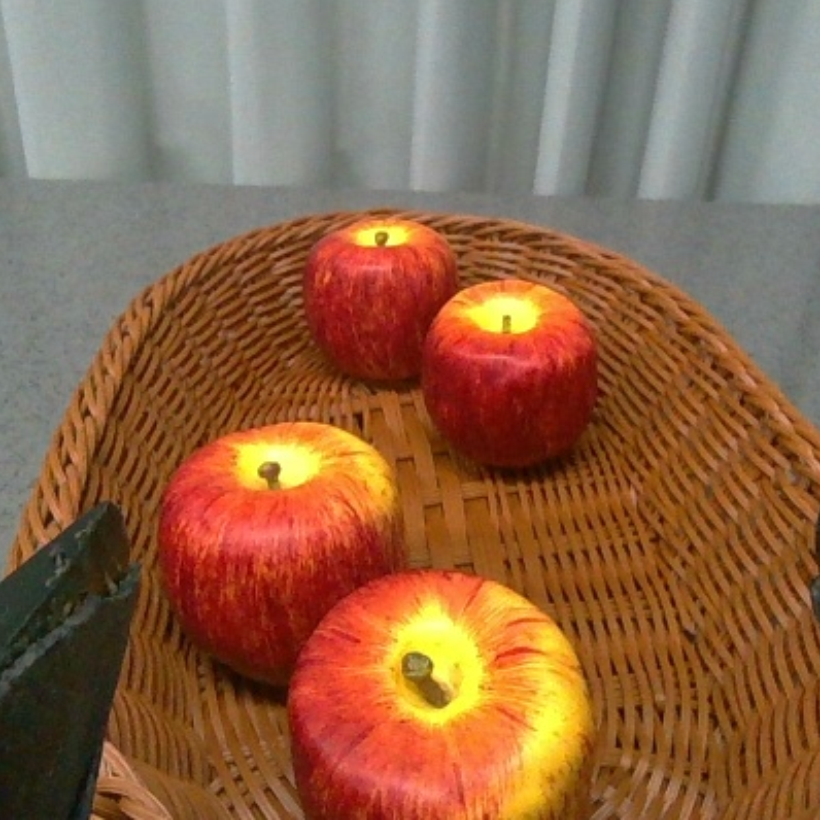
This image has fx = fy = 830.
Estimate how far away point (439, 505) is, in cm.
31.6
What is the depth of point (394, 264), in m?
0.348
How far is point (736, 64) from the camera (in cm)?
63.9
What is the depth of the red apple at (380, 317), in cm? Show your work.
Real span: about 7.3 cm
Edges: (380, 219), (380, 380)
Apparent span = 380 - 219 = 161 px
Depth = focal length * real span / apparent span = 830 * 7.3 / 161 = 37.6 cm
